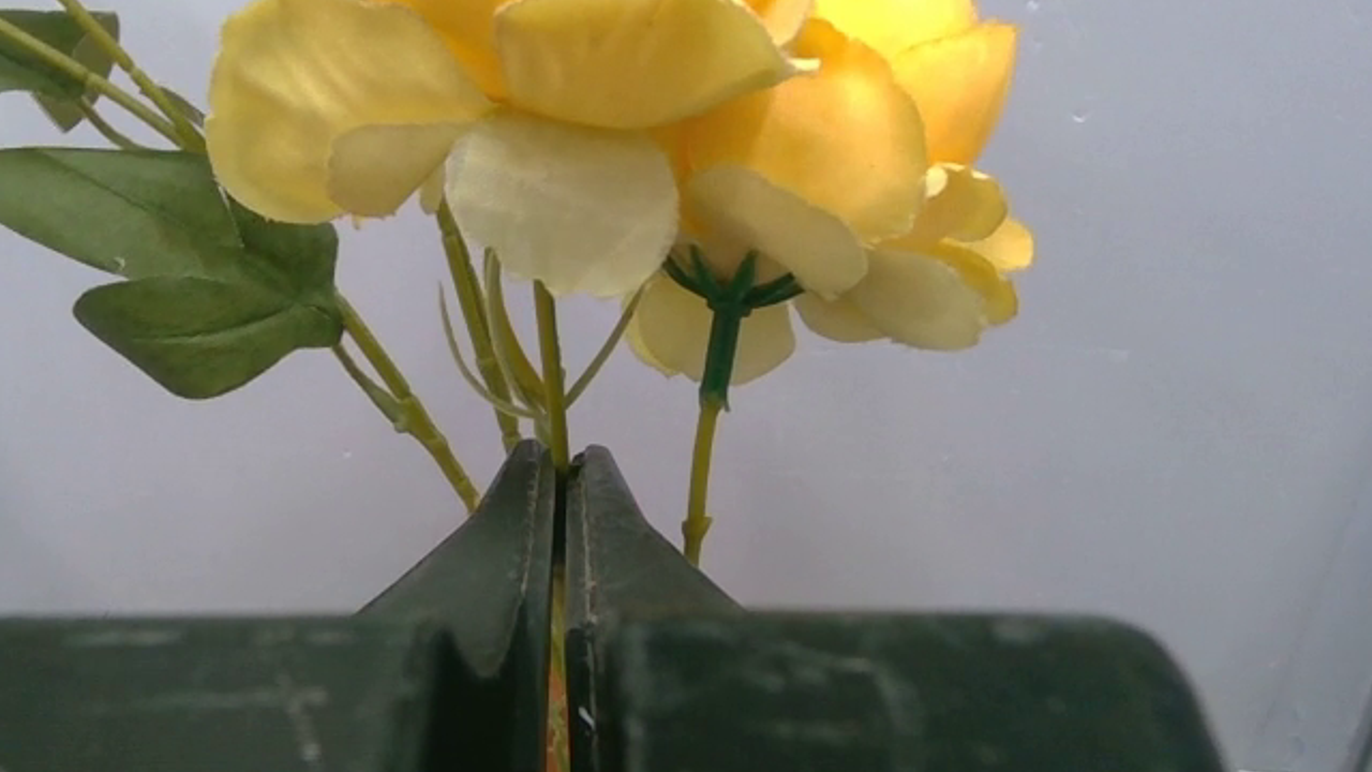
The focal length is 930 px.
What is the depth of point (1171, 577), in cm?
59.0
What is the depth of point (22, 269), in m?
0.680
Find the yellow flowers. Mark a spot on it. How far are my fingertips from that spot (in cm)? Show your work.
Where the fingertips would meet: pixel (557, 465), depth ≈ 14.9 cm
Yellow flowers: pixel (622, 65), depth ≈ 7.6 cm
Forward = object depth − fingertip depth = 7.6 − 14.9 = -7.3 cm
Right of the fingertips ≈ 0.7 cm
Down from the fingertips ≈ -4.1 cm
Total distance = √(forward² + right² + down²) = √((-7.3)² + 0.7² + (-4.1)²) = 8.4 cm
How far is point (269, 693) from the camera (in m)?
0.033
